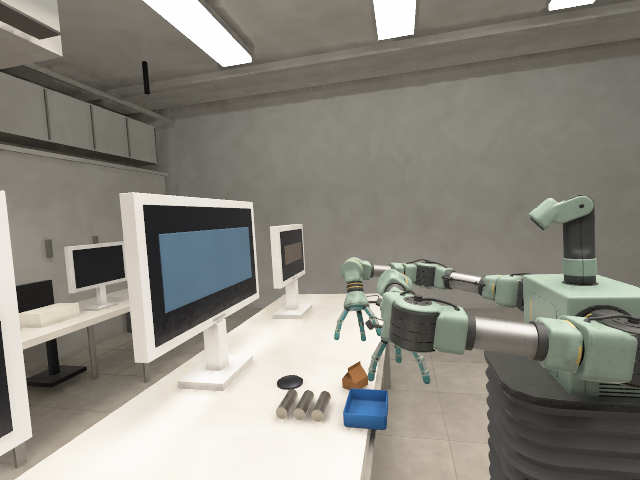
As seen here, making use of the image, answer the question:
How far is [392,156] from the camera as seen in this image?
5.09m

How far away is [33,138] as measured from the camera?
3792mm

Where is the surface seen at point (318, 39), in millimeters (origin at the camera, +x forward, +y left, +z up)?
(3910, 17, 2242)

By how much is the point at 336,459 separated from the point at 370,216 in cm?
445.4

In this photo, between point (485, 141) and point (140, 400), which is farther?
point (485, 141)

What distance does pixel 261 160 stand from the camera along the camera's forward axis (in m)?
5.55

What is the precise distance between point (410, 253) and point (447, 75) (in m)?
2.53

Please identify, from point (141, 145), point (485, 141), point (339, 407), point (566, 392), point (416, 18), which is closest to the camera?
point (566, 392)

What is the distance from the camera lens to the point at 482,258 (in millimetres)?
4914

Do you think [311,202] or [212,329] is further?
[311,202]

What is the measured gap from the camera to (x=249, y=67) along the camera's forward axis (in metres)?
4.29

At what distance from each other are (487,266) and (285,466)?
4686 millimetres

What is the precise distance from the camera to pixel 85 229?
4266mm

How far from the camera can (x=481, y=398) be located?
259.8 cm

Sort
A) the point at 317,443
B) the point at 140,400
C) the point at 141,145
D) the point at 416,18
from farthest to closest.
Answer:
the point at 141,145 → the point at 416,18 → the point at 140,400 → the point at 317,443

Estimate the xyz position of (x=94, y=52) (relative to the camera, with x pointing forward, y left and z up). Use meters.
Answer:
(3.908, 2.520, 2.095)

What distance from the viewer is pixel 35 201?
3.70m

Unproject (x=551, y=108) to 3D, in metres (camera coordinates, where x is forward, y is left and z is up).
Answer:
(4.592, -3.040, 1.727)

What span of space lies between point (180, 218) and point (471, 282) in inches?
40.36

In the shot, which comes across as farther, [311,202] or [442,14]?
[311,202]

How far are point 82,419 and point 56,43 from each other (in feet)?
9.11

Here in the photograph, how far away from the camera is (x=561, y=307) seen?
28.88 inches

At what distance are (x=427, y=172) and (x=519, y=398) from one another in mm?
4586
